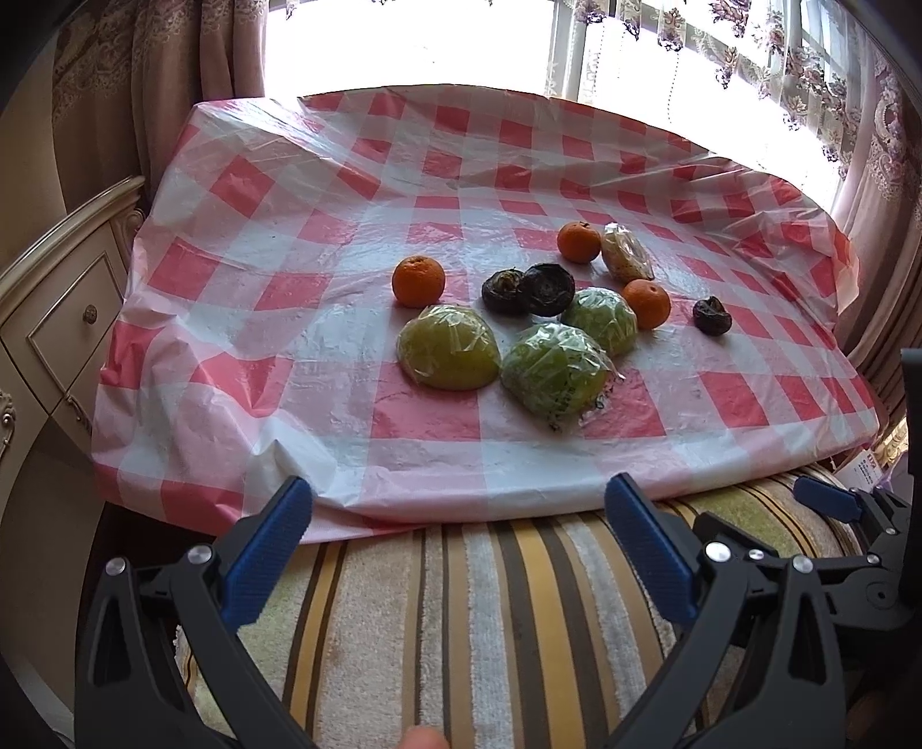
Depth reading at the plastic-wrapped green fruit at x=446, y=350?
A: 192 mm B: 392 mm C: 801 mm D: 94 mm
Answer:
A
More than 26 mm wide: is that true of the plastic-wrapped green fruit at x=446, y=350?
A: Yes B: No
Answer:
A
Looking at this photo, what's the depth of the striped cushioned seat at x=520, y=633?
A: 185 mm B: 338 mm C: 55 mm D: 101 mm
Answer:
D
Say the depth of the dark fruit at x=545, y=287.
A: 226 mm B: 130 mm
Answer:
A
